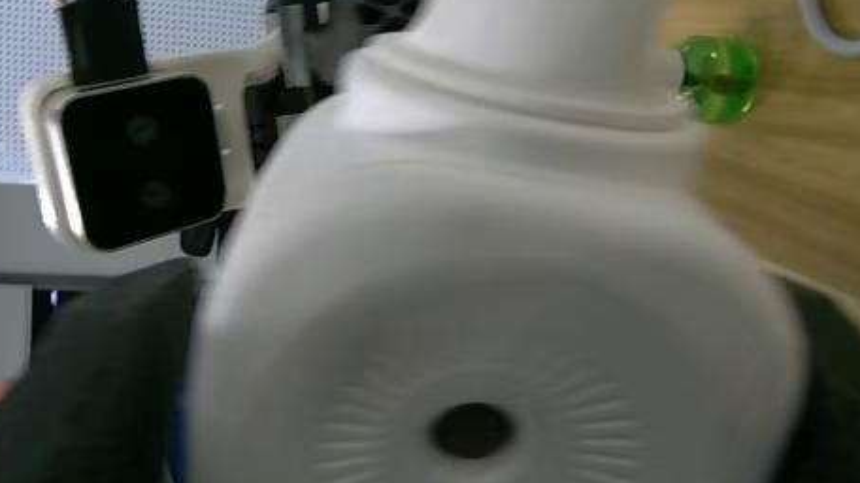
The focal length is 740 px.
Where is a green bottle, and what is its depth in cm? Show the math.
Position in the image: (717, 63)
Edges: (717, 38), (717, 121)
Span in the image = 121 - 38 = 83 px
True span ≈ 4.3 cm
Distance = focal length * true span / span in the image = 740 * 4.3 / 83 = 38.3 cm
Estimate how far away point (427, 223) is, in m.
0.066
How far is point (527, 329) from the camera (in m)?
0.069
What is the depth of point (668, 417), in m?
0.072
